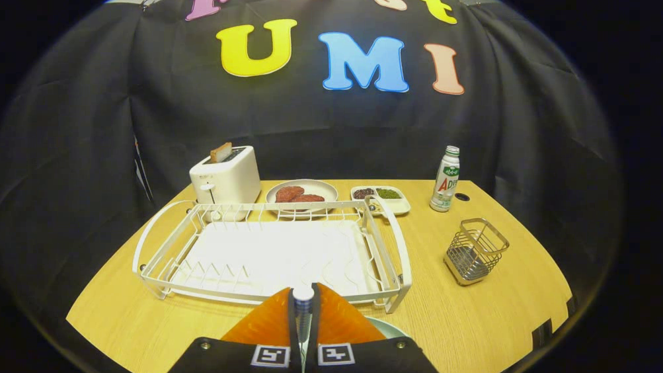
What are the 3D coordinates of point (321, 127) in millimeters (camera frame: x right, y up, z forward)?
(-32, 251, 774)

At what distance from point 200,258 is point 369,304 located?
33.2 cm

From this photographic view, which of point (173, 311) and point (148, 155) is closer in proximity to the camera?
point (173, 311)

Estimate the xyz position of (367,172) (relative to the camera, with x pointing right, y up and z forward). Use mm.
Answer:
(143, 63, 856)

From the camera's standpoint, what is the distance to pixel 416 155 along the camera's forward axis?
2.792 ft

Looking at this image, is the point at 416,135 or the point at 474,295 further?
the point at 416,135

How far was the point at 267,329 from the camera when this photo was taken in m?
0.076

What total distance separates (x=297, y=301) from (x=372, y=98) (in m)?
0.813

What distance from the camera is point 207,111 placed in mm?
685

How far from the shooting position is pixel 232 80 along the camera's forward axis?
0.659 meters

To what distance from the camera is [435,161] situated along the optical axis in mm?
868

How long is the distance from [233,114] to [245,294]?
721 mm

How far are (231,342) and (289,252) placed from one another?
1.130 feet

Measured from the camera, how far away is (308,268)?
0.351 meters

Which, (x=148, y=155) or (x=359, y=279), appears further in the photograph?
(x=148, y=155)

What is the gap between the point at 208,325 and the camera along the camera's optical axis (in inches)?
8.24

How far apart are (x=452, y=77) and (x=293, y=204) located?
3.027 ft

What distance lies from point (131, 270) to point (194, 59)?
2.853 ft

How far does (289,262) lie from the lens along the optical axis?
1.187 ft

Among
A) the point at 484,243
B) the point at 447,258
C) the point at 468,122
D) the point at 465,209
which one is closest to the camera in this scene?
the point at 447,258

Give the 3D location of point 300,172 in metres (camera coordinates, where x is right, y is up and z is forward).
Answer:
(-0.118, 0.060, 0.823)

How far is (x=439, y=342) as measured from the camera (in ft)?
0.611

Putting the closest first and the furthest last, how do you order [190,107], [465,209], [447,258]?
1. [447,258]
2. [465,209]
3. [190,107]
